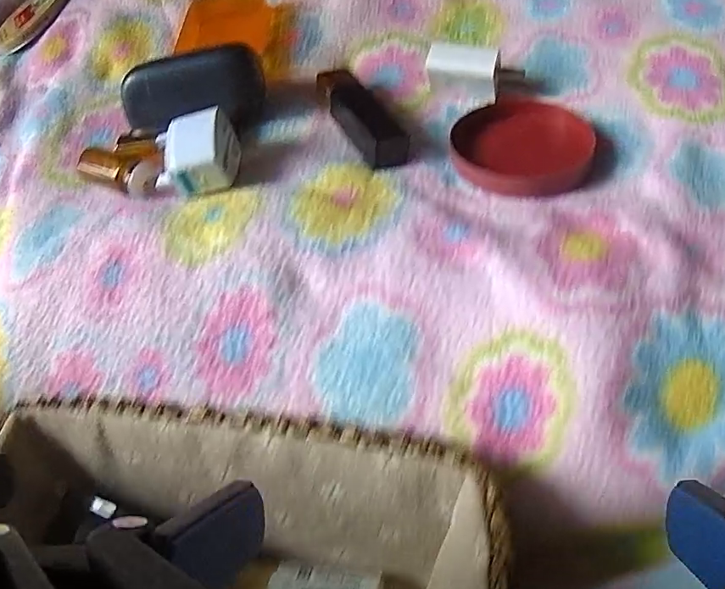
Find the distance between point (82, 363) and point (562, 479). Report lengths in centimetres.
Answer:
About 21.7 cm.
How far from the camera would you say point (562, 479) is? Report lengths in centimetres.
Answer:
Looks like 21.9 cm.
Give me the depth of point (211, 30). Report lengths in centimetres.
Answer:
Approximately 39.1 cm.
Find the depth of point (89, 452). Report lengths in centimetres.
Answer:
Looks like 26.4 cm.
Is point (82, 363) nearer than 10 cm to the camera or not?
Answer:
No.
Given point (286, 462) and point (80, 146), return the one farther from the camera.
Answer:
It would be point (80, 146).
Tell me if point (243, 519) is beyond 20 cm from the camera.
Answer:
No.
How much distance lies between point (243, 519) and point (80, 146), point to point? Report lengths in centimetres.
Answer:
It's about 32.7 cm.
